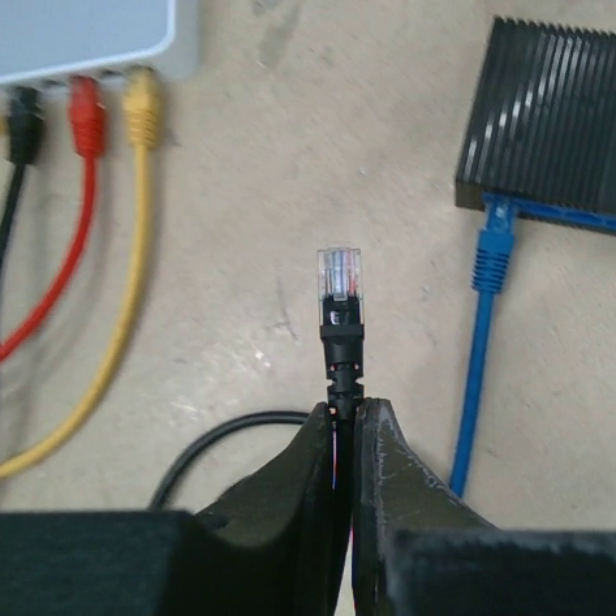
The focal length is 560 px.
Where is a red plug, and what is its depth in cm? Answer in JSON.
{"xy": [84, 110], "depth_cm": 24.7}
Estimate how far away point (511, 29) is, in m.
0.20
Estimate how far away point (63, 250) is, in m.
0.25
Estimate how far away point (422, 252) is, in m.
0.23
